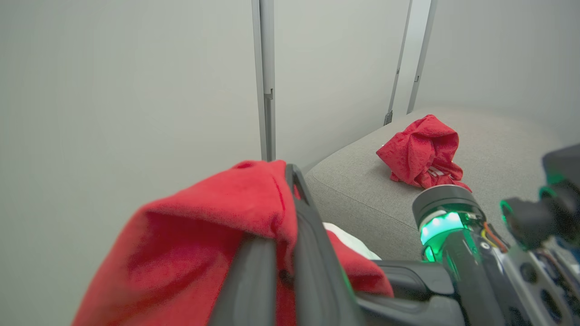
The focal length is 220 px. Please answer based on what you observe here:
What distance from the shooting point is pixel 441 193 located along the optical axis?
5.72 inches

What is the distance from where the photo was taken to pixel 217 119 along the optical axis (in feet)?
1.897

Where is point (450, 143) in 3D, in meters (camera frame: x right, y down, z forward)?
(0.309, -0.024, 0.417)

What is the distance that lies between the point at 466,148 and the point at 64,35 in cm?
89.3

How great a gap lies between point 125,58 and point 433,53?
57.99 inches

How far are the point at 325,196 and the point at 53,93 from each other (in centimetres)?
53.2

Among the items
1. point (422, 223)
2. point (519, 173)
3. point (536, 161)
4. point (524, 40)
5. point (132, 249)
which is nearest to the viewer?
point (132, 249)

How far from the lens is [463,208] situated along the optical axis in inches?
5.23

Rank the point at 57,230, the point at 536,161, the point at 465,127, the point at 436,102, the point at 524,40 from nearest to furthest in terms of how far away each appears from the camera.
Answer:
the point at 57,230 < the point at 536,161 < the point at 465,127 < the point at 524,40 < the point at 436,102

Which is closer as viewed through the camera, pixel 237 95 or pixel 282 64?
pixel 237 95

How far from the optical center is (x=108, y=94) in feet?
1.305

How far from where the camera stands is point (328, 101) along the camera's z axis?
0.945 m

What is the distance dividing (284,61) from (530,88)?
1.169 m

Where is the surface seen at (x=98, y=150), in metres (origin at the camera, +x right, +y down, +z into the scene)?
(-0.361, -0.011, 0.409)

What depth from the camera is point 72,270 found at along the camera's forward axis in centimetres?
42.7

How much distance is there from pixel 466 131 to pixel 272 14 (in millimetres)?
703

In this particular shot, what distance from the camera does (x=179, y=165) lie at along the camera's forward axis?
0.539 m

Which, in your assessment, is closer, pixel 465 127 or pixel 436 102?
pixel 465 127

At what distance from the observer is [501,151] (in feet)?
1.873

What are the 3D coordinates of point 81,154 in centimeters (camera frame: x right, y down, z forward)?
(-38.0, -0.3, 39.2)

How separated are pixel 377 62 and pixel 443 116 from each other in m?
0.464

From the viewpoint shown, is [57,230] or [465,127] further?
[465,127]

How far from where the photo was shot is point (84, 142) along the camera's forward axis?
391mm
